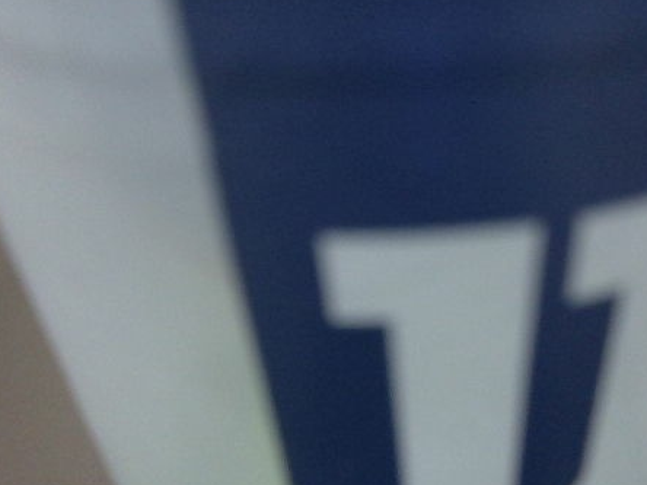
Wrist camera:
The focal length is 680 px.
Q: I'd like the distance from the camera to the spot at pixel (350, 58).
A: 7.9 cm
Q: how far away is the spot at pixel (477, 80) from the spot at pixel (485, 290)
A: 2.8 cm
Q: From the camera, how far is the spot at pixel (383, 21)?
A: 7.8 cm
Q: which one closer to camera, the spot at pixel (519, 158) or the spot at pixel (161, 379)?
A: the spot at pixel (519, 158)
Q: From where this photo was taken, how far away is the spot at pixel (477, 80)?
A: 8.3 cm
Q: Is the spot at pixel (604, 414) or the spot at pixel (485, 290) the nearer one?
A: the spot at pixel (485, 290)
